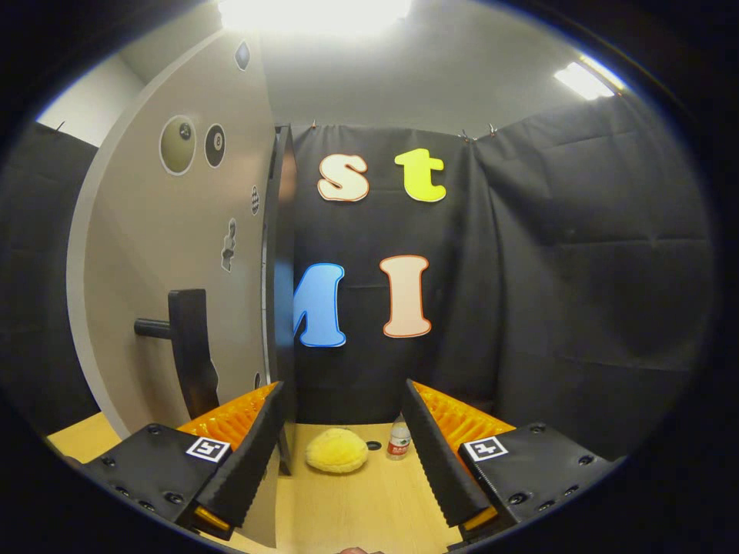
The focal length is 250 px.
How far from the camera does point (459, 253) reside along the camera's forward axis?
0.862 meters

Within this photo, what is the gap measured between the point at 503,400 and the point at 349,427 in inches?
21.98

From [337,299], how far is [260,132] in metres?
0.626

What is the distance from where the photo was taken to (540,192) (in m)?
0.638

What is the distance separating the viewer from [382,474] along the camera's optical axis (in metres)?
0.452

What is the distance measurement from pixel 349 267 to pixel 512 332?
60.4 centimetres

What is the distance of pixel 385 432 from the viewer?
2.340 feet

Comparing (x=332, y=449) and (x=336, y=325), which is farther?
(x=336, y=325)

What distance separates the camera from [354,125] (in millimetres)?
892

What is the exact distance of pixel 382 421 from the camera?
80.3 centimetres

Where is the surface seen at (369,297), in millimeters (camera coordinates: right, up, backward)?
(-1, -78, -838)

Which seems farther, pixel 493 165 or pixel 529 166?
pixel 493 165

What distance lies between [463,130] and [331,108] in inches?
32.16

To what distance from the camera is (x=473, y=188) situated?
874 mm

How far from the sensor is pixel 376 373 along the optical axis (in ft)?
2.689

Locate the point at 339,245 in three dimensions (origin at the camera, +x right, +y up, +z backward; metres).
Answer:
(-0.102, 0.121, -0.843)

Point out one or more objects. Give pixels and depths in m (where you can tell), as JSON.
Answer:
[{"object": "small bottle", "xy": [399, 440], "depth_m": 0.514}, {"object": "yellow fluffy shoe", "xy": [336, 451], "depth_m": 0.470}, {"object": "door", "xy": [174, 254]}, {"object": "wooden floor", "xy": [359, 508]}, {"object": "dark handle", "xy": [189, 346]}]
